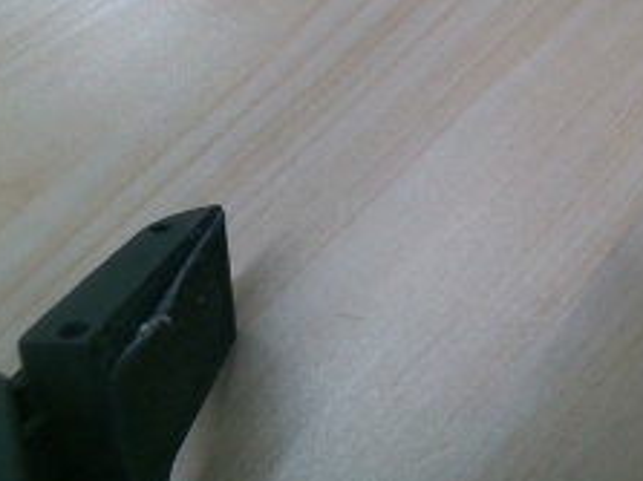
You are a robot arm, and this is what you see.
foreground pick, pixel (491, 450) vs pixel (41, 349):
pixel (41, 349)
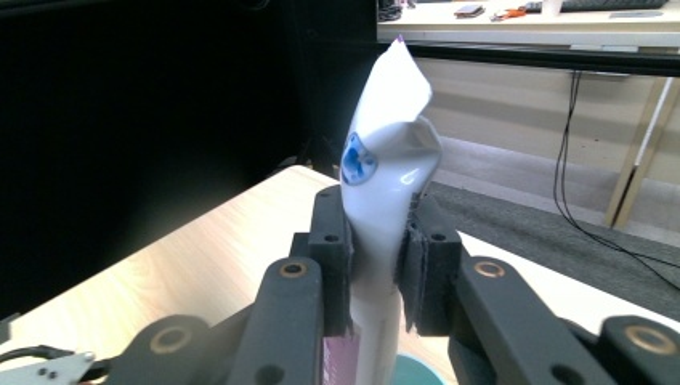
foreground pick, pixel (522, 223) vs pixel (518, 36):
pixel (518, 36)
